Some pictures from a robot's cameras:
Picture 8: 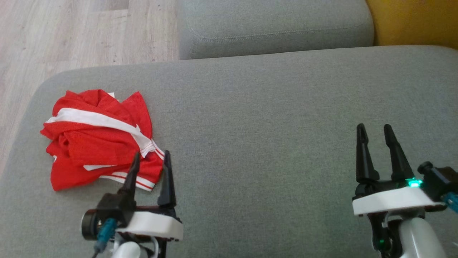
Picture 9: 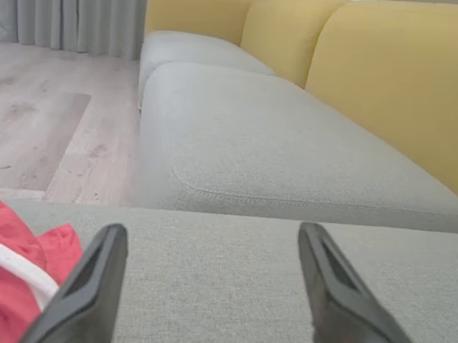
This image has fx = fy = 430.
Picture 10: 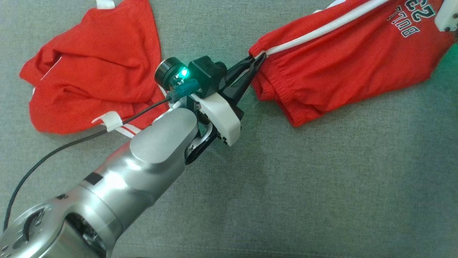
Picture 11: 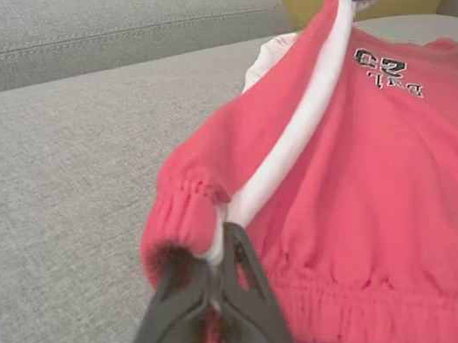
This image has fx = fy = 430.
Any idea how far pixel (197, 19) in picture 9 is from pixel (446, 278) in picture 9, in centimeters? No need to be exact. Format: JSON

{"value_cm": 258}

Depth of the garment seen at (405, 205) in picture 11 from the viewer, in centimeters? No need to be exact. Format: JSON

{"value_cm": 15}

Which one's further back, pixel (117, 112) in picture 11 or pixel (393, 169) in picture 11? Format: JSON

{"value": "pixel (117, 112) in picture 11"}

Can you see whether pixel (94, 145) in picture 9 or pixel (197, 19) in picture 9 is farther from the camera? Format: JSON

{"value": "pixel (197, 19) in picture 9"}

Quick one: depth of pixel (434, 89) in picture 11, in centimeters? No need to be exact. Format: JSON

{"value_cm": 26}

